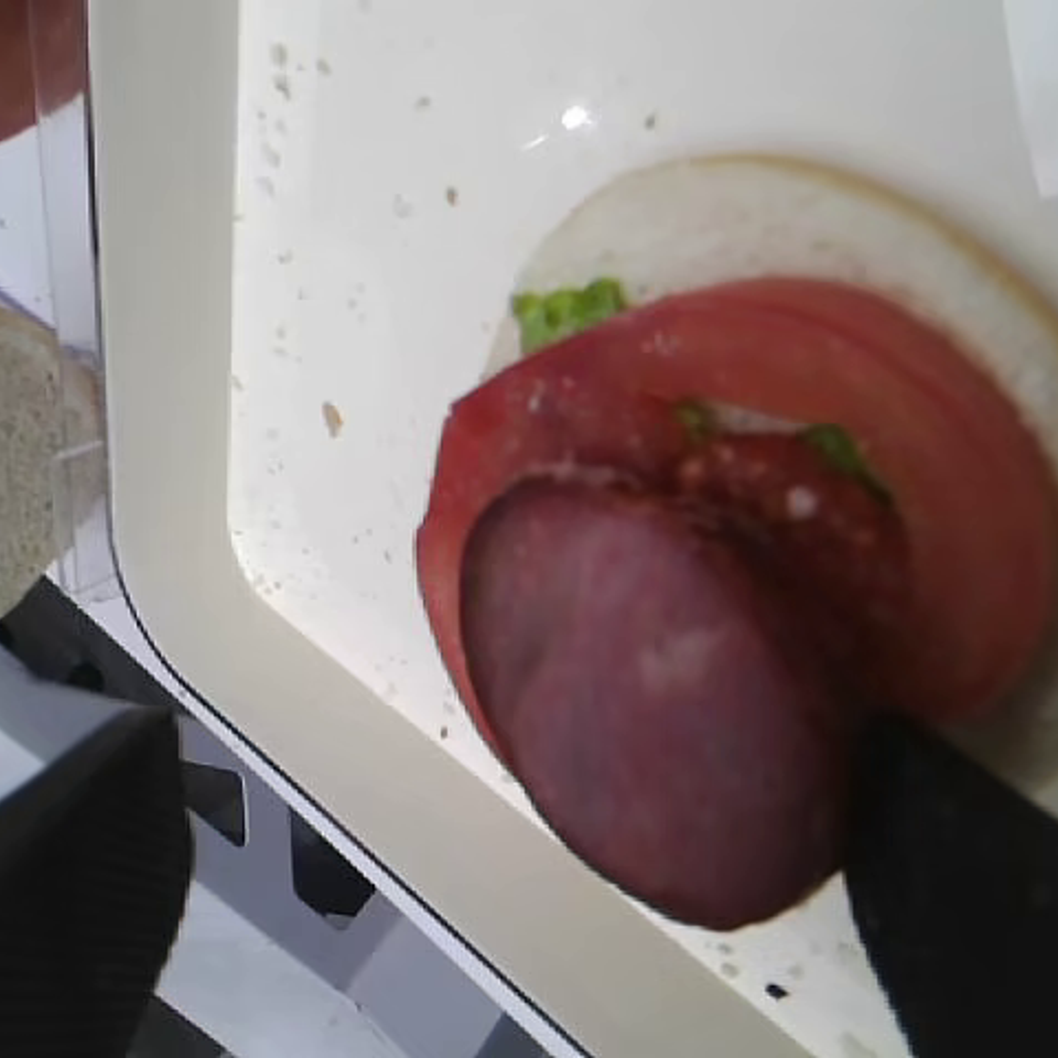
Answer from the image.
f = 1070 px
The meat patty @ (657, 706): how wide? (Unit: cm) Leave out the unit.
5.6
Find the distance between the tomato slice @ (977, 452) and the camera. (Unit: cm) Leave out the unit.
10.9
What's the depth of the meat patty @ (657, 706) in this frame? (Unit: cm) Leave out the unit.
11.7
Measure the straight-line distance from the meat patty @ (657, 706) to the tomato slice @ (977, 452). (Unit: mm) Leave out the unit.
42
